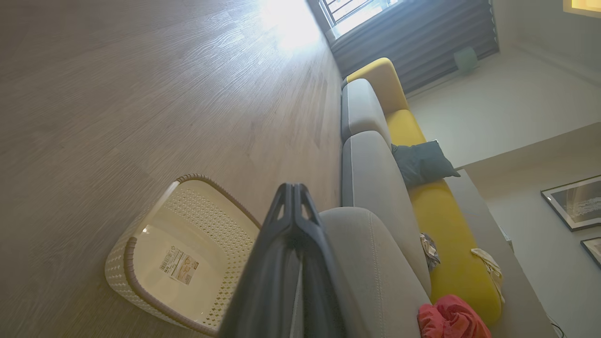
The estimated distance from the basket near (x=183, y=258) to the point at (x=468, y=205) is 199cm.
In this image, the point at (x=298, y=72) is behind the basket near (x=183, y=258) by roughly 114cm.
From the lens, the point at (x=304, y=83) is about 167cm away.
Out of the point at (x=199, y=155) and the dark cushion near (x=420, y=161), the one further from the camera is the dark cushion near (x=420, y=161).
The real-world distance between the point at (x=304, y=83) and the seat near (x=375, y=263) is approximately 137cm.
